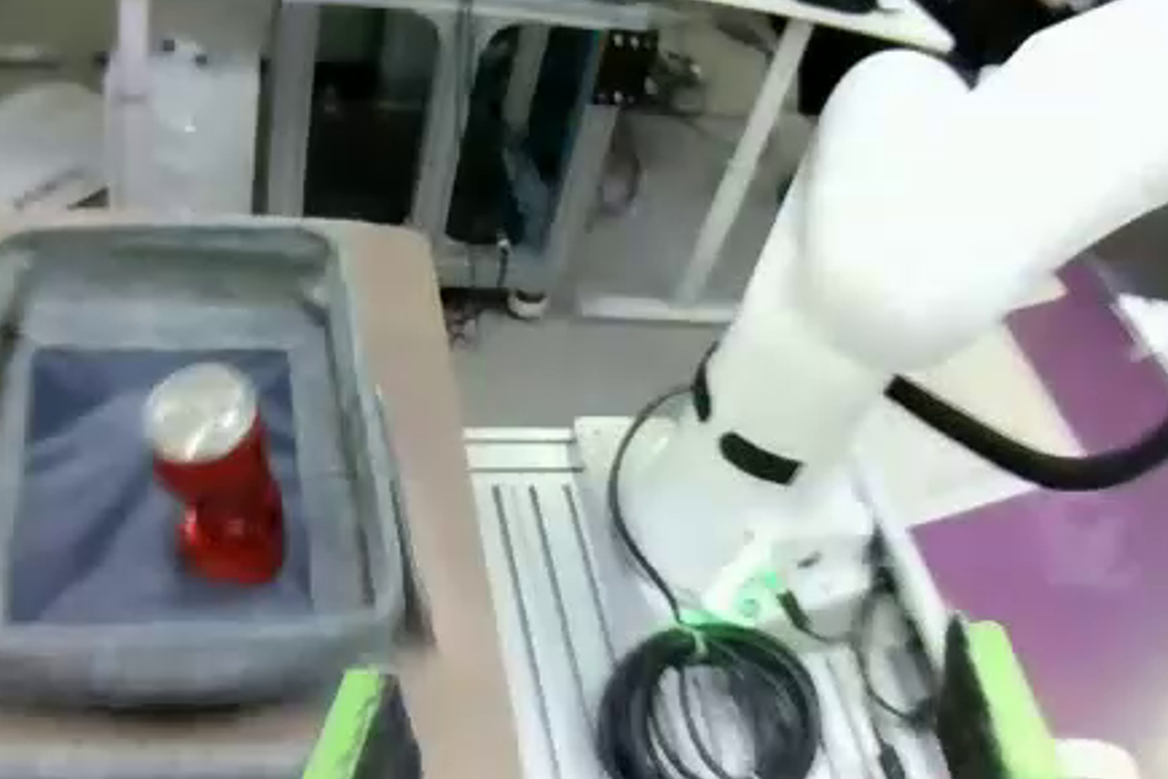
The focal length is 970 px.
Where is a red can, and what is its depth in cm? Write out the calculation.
Location: (202, 409)
Edge pixels: (166, 488), (268, 465)
Span in the image = √((268 − 166)² + (488 − 465)²) = 105 px
Real span ≈ 4.8 cm
Distance = focal length × real span / span in the image = 970 × 4.8 / 105 = 44.3 cm
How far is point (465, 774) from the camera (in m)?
0.456
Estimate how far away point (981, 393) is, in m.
0.815
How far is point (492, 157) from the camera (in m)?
2.091
